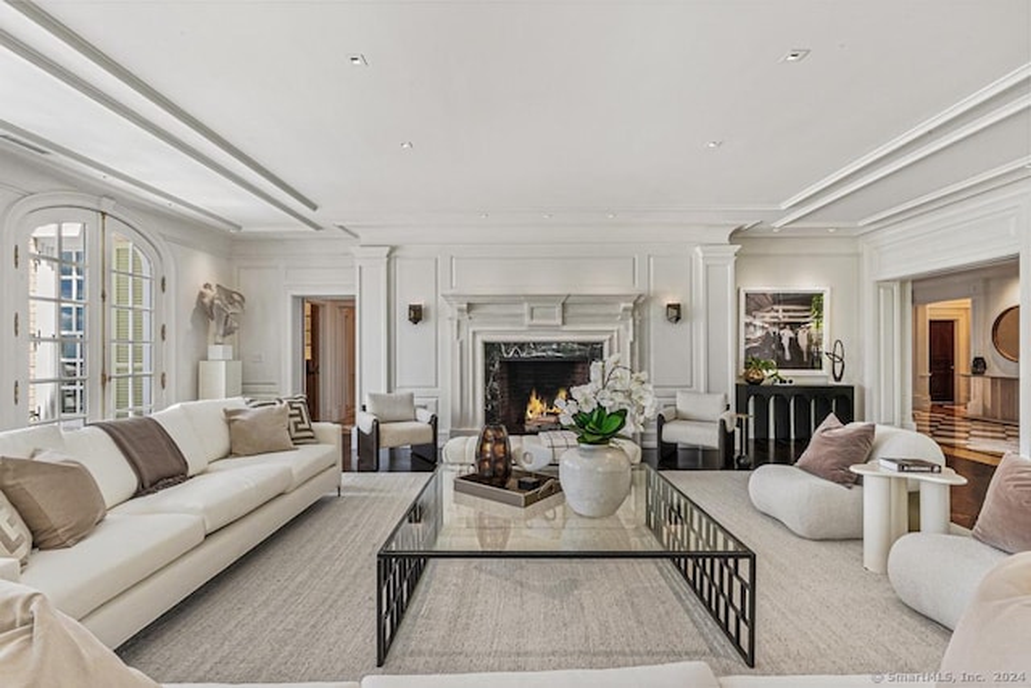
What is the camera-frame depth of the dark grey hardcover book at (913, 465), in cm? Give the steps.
Edges: (879, 464), (941, 467)
Real size across the line of sight: about 30.8 cm
Size in the image = sqrt((941 - 879)^2 + (467 - 464)^2) = 62 px
Focal length: about 550 px
Distance = focal length * real size / size in the image = 550 * 30.8 / 62 = 273.2 cm
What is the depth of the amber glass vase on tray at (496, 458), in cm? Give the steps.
Edges: (494, 424), (494, 484)
Real size across the line of sight: about 33.4 cm
Size in the image = 484 - 424 = 60 px
Distance = focal length * real size / size in the image = 550 * 33.4 / 60 = 306.2 cm
